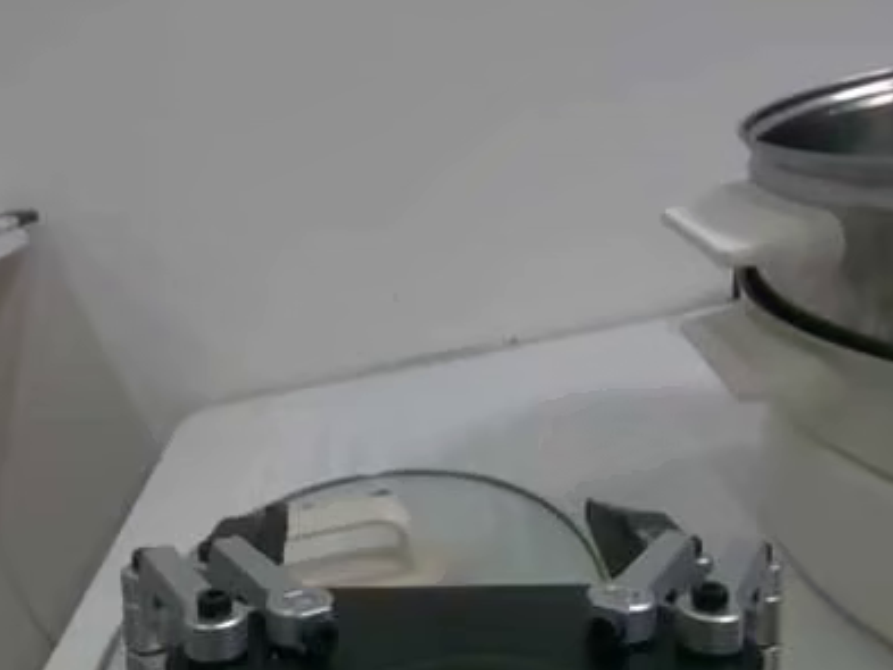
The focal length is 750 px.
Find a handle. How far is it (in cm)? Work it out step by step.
Pixel: (753, 230)
Edge pixels: (669, 224), (839, 224)
Size in pixels = 839 - 669 = 170 px
Actual size ≈ 7.3 cm
Depth = focal length · actual size / size in pixels = 750 · 7.3 / 170 = 32.2 cm
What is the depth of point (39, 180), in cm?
68.3
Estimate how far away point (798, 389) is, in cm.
30.6
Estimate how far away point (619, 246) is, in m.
0.706
